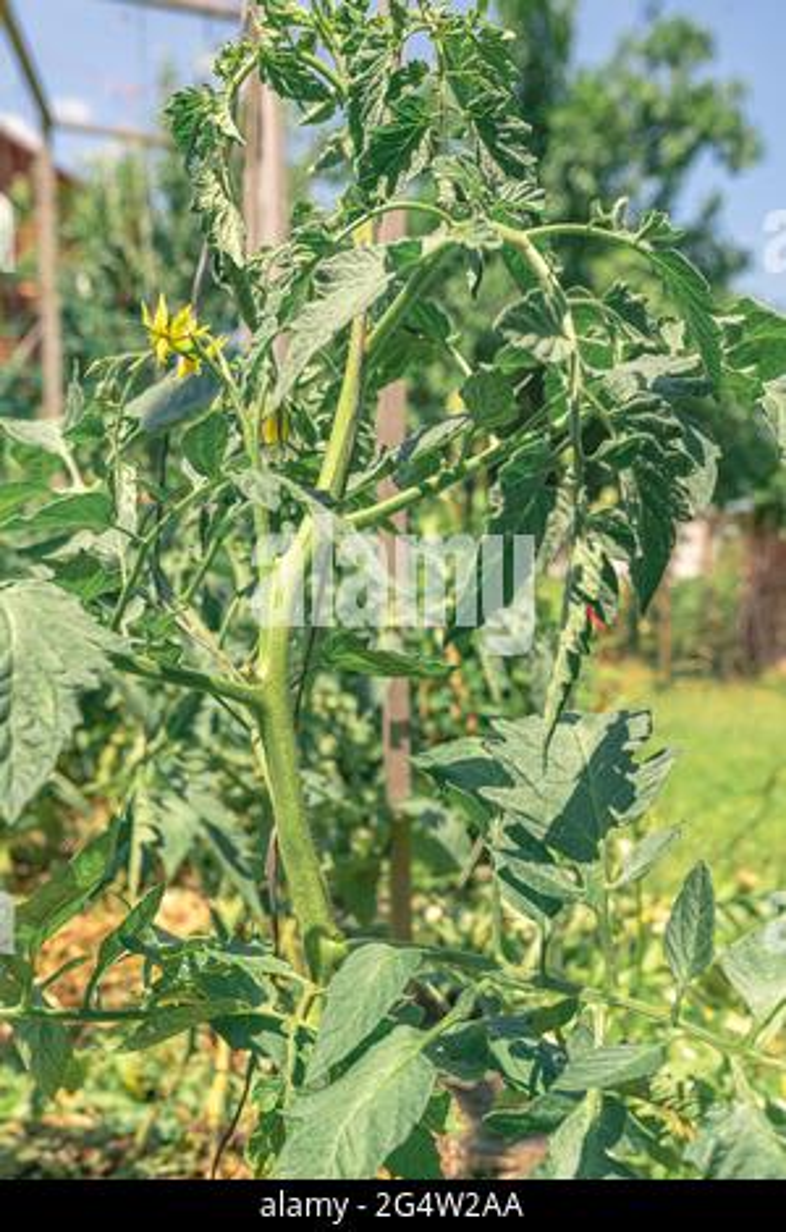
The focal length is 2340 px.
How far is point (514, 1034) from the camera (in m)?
1.109
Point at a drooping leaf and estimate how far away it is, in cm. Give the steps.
Position in the image: (210, 163)
Endpoints: (197, 87), (234, 268)
Size in the image = sqrt((234 - 197)^2 + (268 - 87)^2) = 185 px
Actual size: about 9.4 cm
Depth = focal length * actual size / size in the image = 2340 * 9.4 / 185 = 118.9 cm
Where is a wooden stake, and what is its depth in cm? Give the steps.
Position in the image: (399, 688)
Endpoints: (389, 216), (399, 939)
Size in the image = sqrt((399 - 389)^2 + (939 - 216)^2) = 723 px
Actual size: about 58.3 cm
Depth = focal length * actual size / size in the image = 2340 * 58.3 / 723 = 188.7 cm
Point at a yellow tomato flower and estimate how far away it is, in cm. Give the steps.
Position in the image: (179, 336)
Endpoints: (142, 305), (200, 357)
Size in the image = sqrt((200 - 142)^2 + (357 - 305)^2) = 78 px
Actual size: about 4.0 cm
Depth = focal length * actual size / size in the image = 2340 * 4.0 / 78 = 120.0 cm
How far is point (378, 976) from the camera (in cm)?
107.5
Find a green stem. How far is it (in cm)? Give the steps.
Position in the image: (284, 695)
Endpoints: (310, 968), (357, 318)
Size in the image = sqrt((357 - 310)^2 + (968 - 318)^2) = 652 px
Actual size: about 34.0 cm
Depth = focal length * actual size / size in the image = 2340 * 34.0 / 652 = 122.0 cm
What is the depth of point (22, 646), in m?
1.027
